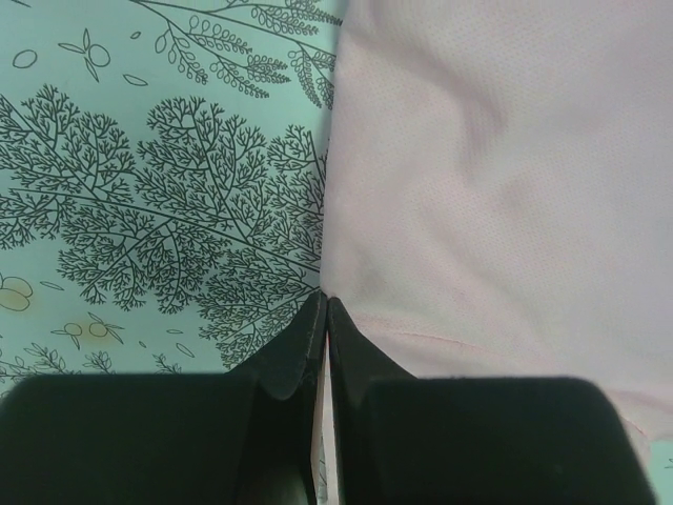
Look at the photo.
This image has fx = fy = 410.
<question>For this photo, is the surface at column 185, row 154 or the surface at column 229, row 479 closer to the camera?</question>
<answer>surface at column 229, row 479</answer>
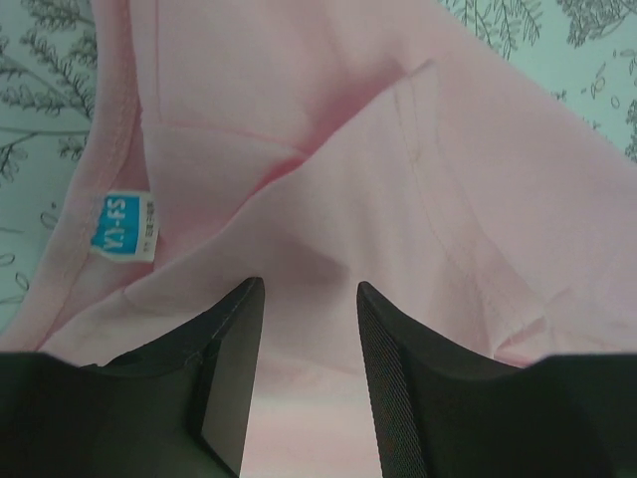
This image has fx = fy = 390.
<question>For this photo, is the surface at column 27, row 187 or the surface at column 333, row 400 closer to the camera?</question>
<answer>surface at column 27, row 187</answer>
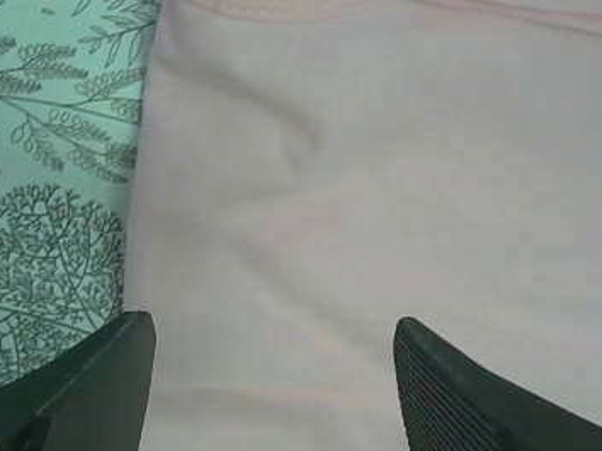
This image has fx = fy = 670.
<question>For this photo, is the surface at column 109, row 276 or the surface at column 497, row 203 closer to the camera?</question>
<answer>surface at column 109, row 276</answer>
